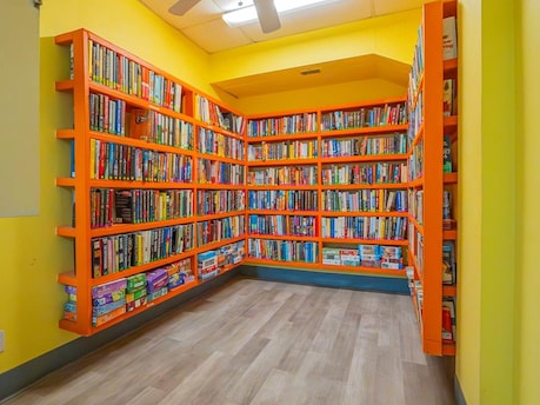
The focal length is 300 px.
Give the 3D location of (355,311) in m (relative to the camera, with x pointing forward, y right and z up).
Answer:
(2.92, 0.76, -0.98)

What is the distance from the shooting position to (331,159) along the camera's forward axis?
11.6 feet

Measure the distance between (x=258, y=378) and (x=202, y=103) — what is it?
2.43m

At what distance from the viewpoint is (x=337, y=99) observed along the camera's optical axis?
373cm

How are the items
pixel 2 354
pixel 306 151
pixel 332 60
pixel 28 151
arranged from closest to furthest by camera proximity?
pixel 28 151, pixel 2 354, pixel 332 60, pixel 306 151

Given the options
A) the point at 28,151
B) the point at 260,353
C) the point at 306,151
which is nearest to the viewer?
the point at 28,151

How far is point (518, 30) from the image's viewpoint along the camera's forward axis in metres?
1.20

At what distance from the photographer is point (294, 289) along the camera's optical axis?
3.52m

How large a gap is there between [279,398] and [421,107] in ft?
5.91

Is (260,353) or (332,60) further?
(332,60)

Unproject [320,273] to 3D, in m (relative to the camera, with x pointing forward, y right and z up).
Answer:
(3.66, 0.56, -0.81)

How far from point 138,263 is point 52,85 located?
132 centimetres

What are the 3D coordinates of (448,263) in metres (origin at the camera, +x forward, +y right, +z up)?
(1.71, 0.92, -0.31)

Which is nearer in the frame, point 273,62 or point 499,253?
point 499,253

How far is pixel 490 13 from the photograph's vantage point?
125cm

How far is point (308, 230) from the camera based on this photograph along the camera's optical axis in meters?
3.67

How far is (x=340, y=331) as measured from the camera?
98.5 inches

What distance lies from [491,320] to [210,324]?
190 cm

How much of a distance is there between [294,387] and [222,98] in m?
3.26

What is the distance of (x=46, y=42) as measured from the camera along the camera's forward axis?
5.60 feet

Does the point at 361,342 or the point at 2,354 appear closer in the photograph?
the point at 2,354

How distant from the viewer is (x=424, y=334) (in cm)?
173

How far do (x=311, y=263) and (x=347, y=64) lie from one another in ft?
7.24
